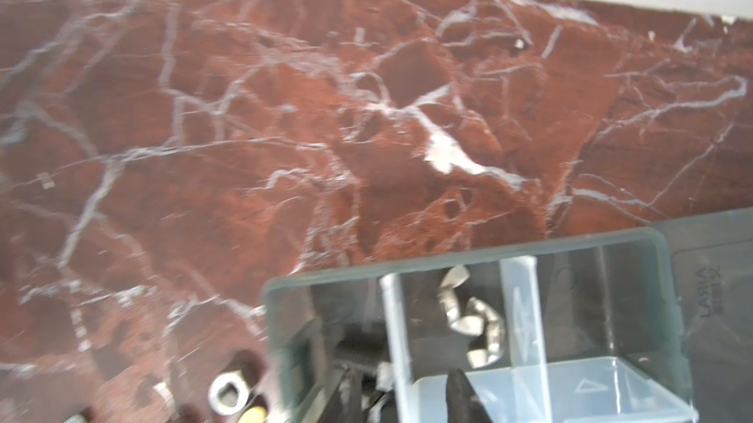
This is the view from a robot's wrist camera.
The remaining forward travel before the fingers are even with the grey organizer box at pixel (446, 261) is 2.3 inches.
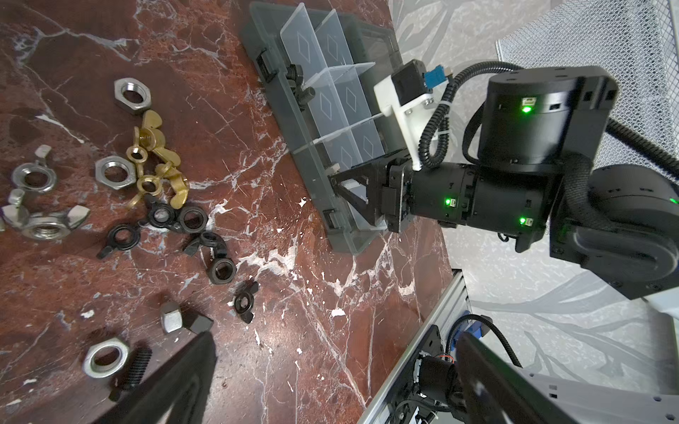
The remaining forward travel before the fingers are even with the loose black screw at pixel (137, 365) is 2.2 inches.
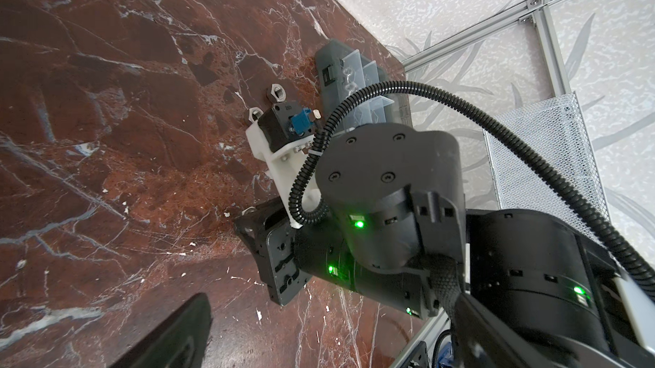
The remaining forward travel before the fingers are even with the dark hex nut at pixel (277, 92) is 11.6 inches.
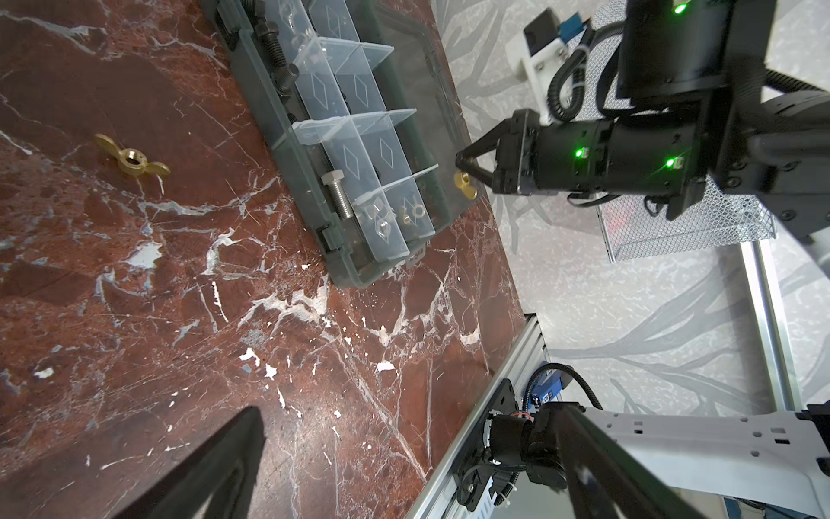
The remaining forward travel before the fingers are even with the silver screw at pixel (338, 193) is 10.1 inches.
